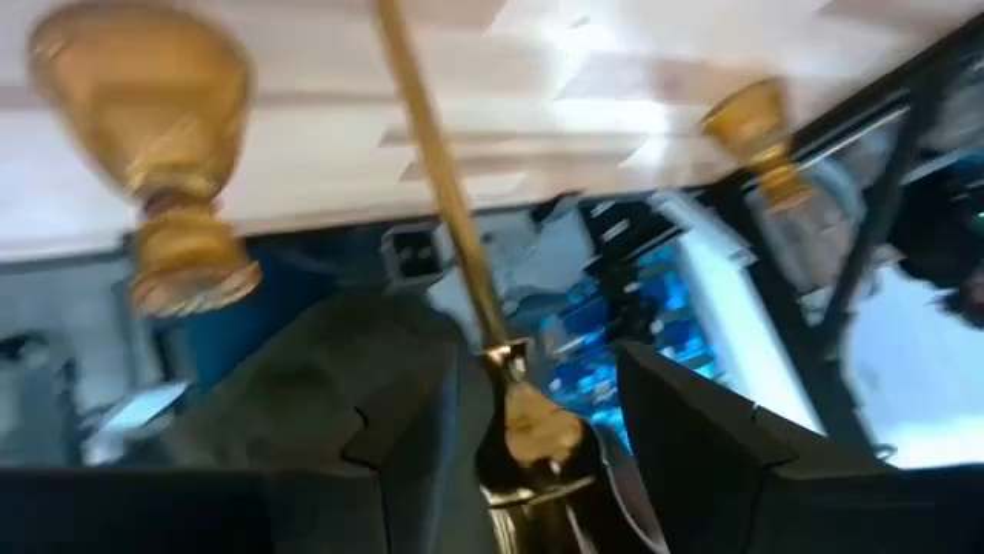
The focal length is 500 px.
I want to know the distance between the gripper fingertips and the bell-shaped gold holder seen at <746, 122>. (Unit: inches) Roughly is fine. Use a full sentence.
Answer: The gap from the gripper tips to the bell-shaped gold holder seen at <746, 122> is around 15 in.
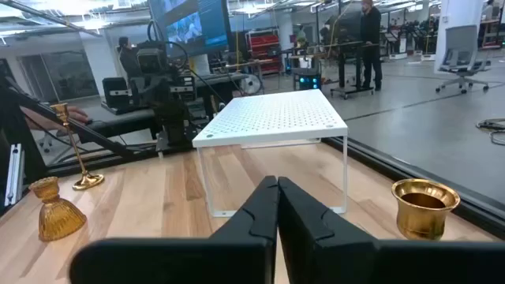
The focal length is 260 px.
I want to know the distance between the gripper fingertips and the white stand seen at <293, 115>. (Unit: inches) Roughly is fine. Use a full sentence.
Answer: The gap from the gripper tips to the white stand seen at <293, 115> is around 13 in.
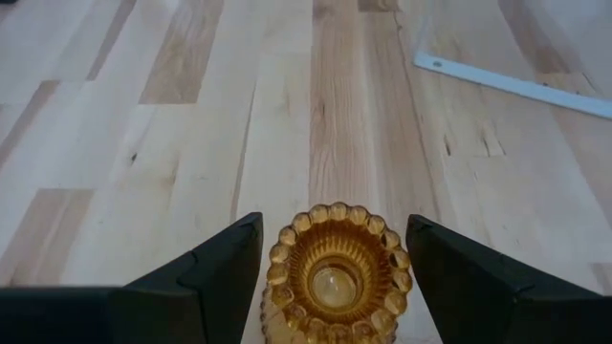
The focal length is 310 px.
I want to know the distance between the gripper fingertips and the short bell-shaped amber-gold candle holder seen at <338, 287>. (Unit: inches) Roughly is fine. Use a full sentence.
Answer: The gap from the gripper tips to the short bell-shaped amber-gold candle holder seen at <338, 287> is around 1 in.
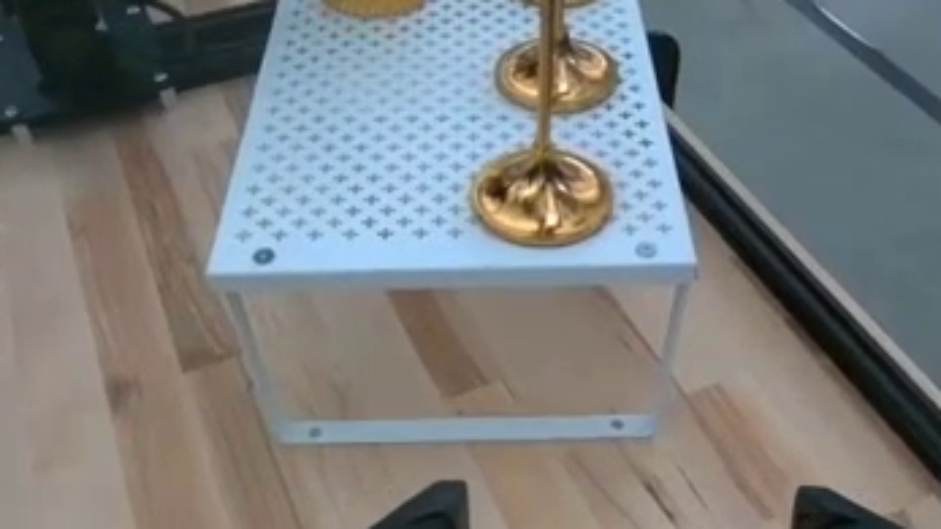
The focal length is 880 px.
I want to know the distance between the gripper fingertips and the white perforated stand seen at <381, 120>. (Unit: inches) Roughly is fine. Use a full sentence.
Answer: The gap from the gripper tips to the white perforated stand seen at <381, 120> is around 15 in.
